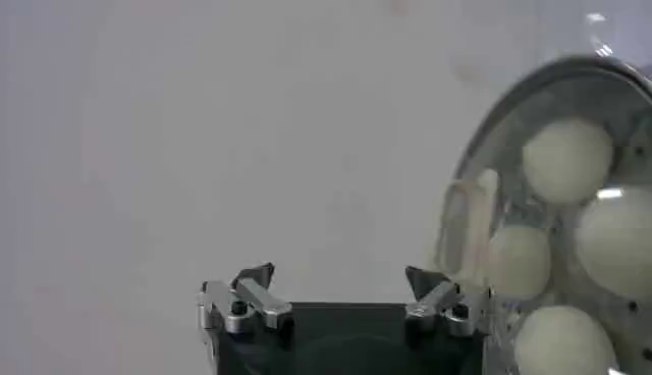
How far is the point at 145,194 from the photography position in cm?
55.0

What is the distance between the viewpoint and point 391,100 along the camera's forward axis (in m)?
0.62

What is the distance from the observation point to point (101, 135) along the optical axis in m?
0.56

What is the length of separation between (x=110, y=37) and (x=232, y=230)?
0.41 metres

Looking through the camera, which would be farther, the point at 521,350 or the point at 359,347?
the point at 521,350

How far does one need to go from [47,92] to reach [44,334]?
38.8 cm

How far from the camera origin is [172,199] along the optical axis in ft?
1.81

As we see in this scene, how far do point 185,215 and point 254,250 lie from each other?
126mm

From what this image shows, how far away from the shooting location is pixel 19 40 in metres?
0.57

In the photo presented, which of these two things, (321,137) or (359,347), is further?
(321,137)

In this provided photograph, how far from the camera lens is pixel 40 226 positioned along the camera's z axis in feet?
1.72

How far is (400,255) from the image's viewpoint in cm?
56.8

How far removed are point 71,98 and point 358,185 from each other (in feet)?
1.67

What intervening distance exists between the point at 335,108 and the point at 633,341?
1.600 feet

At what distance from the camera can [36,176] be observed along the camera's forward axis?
0.54 meters

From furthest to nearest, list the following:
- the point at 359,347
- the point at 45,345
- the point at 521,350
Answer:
the point at 45,345
the point at 521,350
the point at 359,347

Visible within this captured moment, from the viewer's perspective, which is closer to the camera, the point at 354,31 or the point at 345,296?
the point at 345,296

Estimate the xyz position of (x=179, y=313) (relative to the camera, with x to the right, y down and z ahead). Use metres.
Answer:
(-0.225, 0.196, 0.522)

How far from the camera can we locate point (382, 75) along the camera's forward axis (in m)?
0.63

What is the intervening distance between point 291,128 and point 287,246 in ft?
0.67

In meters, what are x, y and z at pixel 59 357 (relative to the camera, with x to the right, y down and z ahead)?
(-0.392, 0.251, 0.496)

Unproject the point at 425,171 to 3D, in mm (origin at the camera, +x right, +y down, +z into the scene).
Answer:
(181, -29, 601)

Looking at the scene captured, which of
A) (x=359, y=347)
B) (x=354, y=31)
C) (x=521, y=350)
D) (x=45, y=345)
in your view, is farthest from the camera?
(x=354, y=31)
